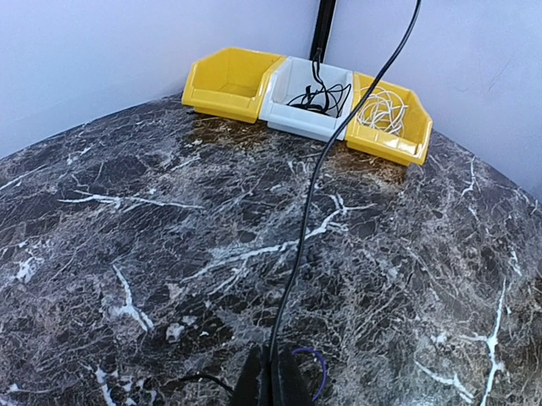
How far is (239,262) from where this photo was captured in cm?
24.8

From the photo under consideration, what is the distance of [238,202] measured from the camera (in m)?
0.303

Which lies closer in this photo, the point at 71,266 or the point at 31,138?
the point at 71,266

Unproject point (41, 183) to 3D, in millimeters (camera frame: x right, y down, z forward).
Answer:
(-273, -25, 285)

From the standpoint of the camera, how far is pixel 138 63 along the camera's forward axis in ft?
1.430

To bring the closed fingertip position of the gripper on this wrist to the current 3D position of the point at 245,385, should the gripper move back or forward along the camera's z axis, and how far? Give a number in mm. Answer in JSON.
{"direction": "back", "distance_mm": 24}

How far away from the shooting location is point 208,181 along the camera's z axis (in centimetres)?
32.1

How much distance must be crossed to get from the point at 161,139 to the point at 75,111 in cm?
18.9

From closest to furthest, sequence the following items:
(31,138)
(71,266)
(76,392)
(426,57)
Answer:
(76,392) < (71,266) < (31,138) < (426,57)

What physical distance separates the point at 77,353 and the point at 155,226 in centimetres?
13.9

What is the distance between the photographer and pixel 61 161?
0.319m

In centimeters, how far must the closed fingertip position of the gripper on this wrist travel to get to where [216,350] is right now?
11.5

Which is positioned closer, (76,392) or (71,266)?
(76,392)

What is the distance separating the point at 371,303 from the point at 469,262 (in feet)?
0.500

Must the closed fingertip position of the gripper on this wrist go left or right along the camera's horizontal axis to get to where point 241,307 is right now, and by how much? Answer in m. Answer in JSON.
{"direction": "left", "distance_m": 0.020}

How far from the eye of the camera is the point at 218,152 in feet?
1.198

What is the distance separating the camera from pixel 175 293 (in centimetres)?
21.8

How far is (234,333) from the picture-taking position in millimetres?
200

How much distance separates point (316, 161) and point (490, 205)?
29.7cm

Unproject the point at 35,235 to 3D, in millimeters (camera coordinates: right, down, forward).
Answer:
(-233, 32, 232)

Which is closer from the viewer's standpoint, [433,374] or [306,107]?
[433,374]

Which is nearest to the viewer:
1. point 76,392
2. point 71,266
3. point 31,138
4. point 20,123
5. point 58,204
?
point 76,392

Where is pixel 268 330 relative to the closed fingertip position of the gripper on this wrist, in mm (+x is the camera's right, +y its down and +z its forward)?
(0, 41, 113)

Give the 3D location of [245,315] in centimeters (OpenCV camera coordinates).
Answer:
(-1.5, 8.6, 21.2)

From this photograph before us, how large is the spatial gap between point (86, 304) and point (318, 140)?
360 mm

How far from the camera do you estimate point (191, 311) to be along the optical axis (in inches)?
8.23

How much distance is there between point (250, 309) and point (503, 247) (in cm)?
34.4
